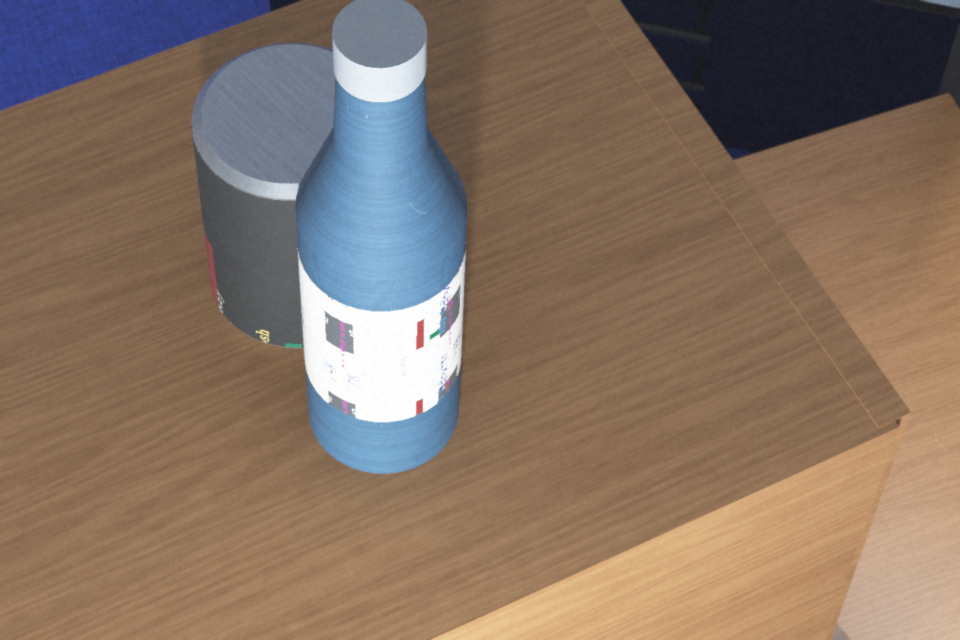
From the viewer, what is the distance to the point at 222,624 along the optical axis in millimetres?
888

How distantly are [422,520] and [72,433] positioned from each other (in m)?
0.143

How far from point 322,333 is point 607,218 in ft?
0.604

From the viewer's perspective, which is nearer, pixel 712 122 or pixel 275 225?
pixel 275 225

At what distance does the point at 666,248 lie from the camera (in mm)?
988

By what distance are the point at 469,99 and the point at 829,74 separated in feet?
4.104

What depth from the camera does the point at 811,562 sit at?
1017 mm

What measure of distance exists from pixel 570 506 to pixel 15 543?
0.701ft

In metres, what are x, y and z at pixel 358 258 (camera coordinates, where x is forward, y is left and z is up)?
(0.807, 0.041, 0.021)

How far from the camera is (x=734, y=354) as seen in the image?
0.960 metres

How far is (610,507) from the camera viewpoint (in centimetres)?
92.0

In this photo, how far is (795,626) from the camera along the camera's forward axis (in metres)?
1.073

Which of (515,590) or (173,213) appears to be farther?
(173,213)

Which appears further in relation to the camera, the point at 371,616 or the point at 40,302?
the point at 40,302

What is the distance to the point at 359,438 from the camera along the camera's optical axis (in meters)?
0.905

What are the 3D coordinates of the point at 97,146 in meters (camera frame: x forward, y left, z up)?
(1.009, 0.163, 0.074)

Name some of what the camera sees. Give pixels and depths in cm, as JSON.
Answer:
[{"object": "bottle", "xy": [381, 253], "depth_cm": 80.5}]

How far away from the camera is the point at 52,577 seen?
897 millimetres
